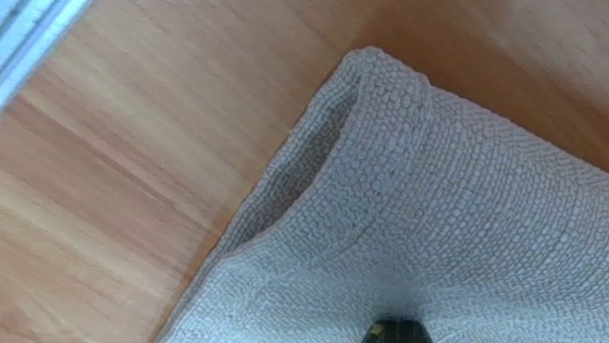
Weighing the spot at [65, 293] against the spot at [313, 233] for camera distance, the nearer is the spot at [313, 233].
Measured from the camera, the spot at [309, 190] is 11.8 cm away.
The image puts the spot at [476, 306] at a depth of 13.2 cm.
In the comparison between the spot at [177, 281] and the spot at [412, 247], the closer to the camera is the spot at [412, 247].
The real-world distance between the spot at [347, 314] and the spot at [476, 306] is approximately 2.6 cm.
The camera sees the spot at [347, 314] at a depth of 13.8 cm.
